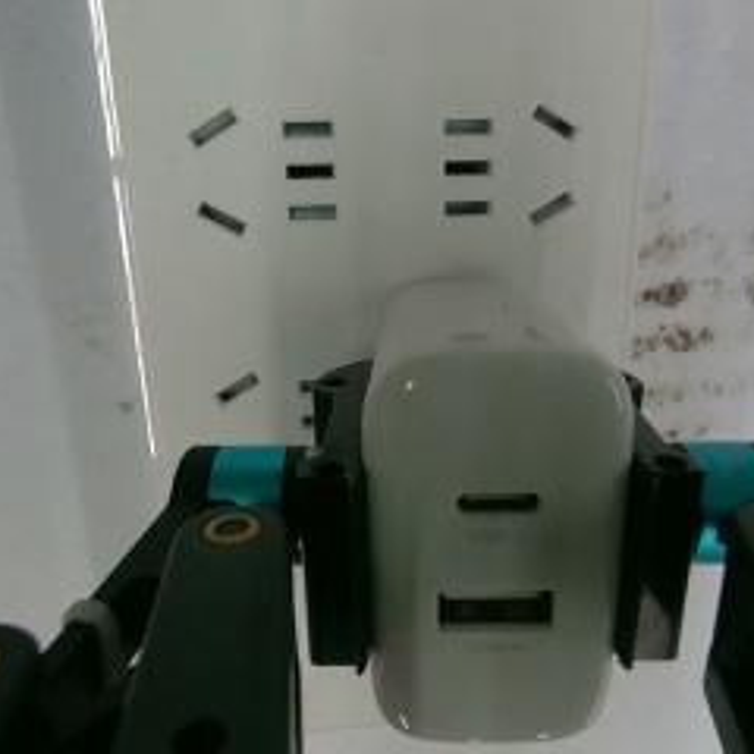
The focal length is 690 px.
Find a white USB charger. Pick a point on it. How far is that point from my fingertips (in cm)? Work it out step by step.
Where the fingertips would meet: at (452, 415), depth ≈ 11.2 cm
White USB charger: at (501, 532), depth ≈ 7.7 cm
Forward = object depth − fingertip depth = 7.7 − 11.2 = -3.5 cm
Right of the fingertips ≈ 0.3 cm
Down from the fingertips ≈ 1.1 cm
Straight-line distance = √(forward² + right² + down²) = √((-3.5)² + 0.3² + 1.1²) = 3.7 cm
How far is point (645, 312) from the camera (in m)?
0.152
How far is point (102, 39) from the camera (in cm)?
9.9
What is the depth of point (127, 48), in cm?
10.0
